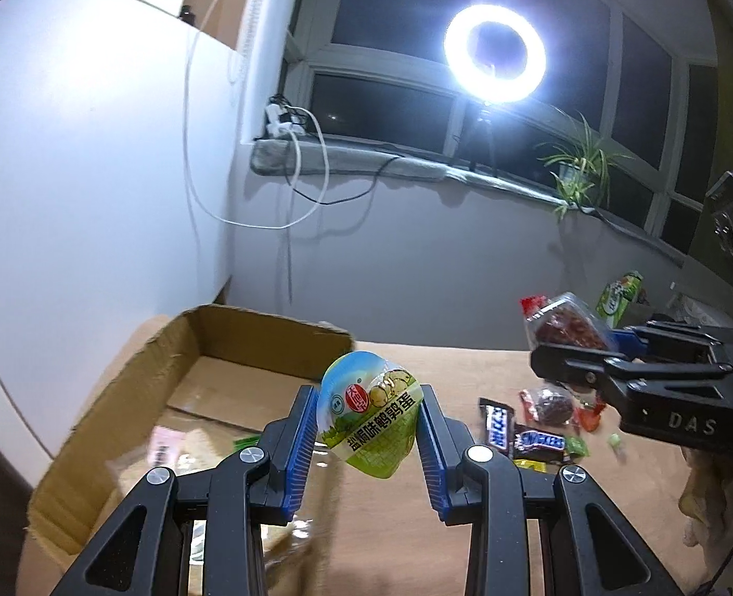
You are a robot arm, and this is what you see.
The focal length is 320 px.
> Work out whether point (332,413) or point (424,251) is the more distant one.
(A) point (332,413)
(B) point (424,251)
(B) point (424,251)
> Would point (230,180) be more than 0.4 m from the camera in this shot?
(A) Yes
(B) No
(A) Yes
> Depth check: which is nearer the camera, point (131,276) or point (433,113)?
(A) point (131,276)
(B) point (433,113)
(A) point (131,276)
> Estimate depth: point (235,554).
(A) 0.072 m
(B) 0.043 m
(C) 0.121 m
(B) 0.043 m
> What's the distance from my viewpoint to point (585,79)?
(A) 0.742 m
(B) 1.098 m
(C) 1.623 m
(B) 1.098 m
